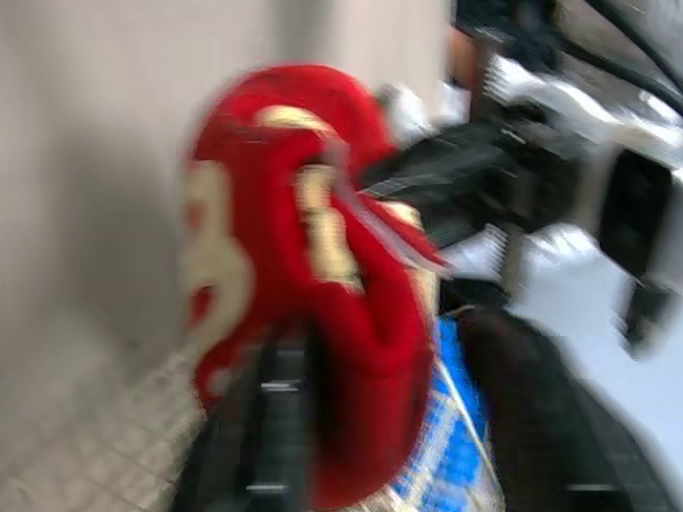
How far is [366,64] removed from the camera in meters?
0.414

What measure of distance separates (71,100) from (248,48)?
0.116 m

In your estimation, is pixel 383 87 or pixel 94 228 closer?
pixel 94 228

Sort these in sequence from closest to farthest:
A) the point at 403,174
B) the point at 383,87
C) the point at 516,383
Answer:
the point at 516,383 → the point at 403,174 → the point at 383,87

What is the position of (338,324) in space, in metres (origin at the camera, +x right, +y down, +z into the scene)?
(-0.001, 0.012, 0.087)

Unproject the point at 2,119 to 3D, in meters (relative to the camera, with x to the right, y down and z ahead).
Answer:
(-0.116, -0.047, 0.177)

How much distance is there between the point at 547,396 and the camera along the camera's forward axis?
69 millimetres

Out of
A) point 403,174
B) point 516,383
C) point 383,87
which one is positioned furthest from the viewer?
point 383,87

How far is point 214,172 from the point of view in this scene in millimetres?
118

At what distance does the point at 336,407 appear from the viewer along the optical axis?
8.9 cm

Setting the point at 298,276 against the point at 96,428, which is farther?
the point at 96,428

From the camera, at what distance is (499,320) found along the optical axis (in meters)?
0.084

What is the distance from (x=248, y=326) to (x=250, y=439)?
4.2 centimetres

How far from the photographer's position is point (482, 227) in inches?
7.85

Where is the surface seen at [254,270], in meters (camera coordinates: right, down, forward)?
(-0.017, 0.003, 0.103)

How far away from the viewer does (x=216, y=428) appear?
2.55 inches

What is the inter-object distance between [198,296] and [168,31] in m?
0.166

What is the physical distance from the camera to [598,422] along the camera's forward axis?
65 mm

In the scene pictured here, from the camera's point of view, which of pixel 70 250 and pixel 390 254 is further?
pixel 70 250

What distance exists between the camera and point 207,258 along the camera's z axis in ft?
0.380

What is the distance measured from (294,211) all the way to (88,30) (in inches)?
6.03

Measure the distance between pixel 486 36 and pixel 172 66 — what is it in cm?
13.9

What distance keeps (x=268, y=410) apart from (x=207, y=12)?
0.785 feet
